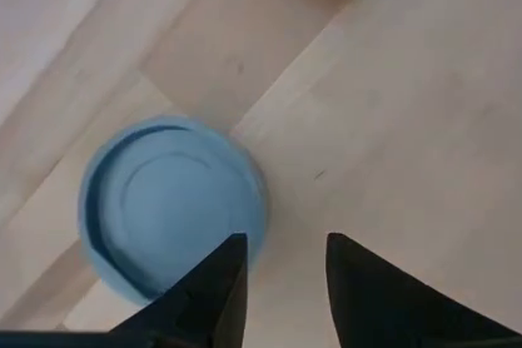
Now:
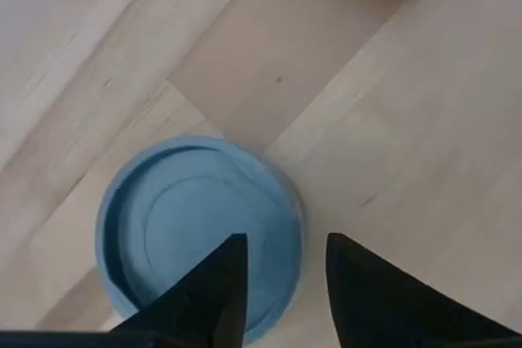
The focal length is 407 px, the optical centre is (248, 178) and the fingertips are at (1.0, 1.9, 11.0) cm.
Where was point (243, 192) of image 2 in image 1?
[211, 167]
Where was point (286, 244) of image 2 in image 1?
[249, 215]
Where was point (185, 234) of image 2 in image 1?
[160, 206]
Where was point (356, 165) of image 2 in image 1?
[309, 143]
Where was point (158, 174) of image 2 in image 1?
[133, 153]
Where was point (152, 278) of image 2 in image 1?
[133, 251]
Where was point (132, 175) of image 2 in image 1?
[109, 155]
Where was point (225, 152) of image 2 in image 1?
[196, 131]
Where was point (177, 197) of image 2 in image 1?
[152, 172]
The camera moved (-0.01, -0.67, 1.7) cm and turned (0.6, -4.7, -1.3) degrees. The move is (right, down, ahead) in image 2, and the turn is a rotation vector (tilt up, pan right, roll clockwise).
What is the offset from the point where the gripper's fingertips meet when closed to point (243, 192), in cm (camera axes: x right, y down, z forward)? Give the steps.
Same point in image 1: (211, 167)
Lens distortion: small
With the camera's turn undone = (211, 167) rotated by (-0.6, 4.7, 1.3) degrees = (245, 171)
Disparity in y = 171 - 192 = -21 px
Pixels from centre = 171 - 178 = -7 px
Depth = (focal length · move down - pixels from centre · move ahead) / disparity = (407 · (-0.67) - (-7) · 1.7) / (-21) = (-272.69 - (-11.9)) / (-21) = -260.79 / (-21) = 12.4 cm
Right of the camera = (x - centre x) · depth / focal length = (243 - 248) · 12.4 / 407 = -0.2 cm
Down from the camera = (y - centre y) · depth / focal length = (192 - 178) · 12.4 / 407 = 0.4 cm
Offset = (right, down, depth) - fingertips = (-0.2, 0.4, 12.4) - (1.0, 1.9, 11.0) = (-1.2, -1.5, 1.4) cm
Between the fingers? no
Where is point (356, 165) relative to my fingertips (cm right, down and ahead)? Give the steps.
Same point in image 1: (309, 143)
Lens distortion: small
With the camera's turn undone = (309, 143) rotated by (-0.6, 4.7, 1.3) degrees = (344, 149)
Disparity in y = 149 - 165 = -16 px
Pixels from centre = 149 - 178 = -29 px
Depth = (focal length · move down - pixels from centre · move ahead) / disparity = (407 · (-0.67) - (-29) · 1.7) / (-16) = (-272.69 - (-49.3)) / (-16) = -223.39 / (-16) = 14.0 cm
Right of the camera = (x - centre x) · depth / focal length = (356 - 248) · 14.0 / 407 = 3.7 cm
Down from the camera = (y - centre y) · depth / focal length = (165 - 178) · 14.0 / 407 = -0.4 cm
Offset = (right, down, depth) - fingertips = (3.7, -0.4, 14.0) - (1.0, 1.9, 11.0) = (2.7, -2.3, 3.0) cm
Between the fingers? no
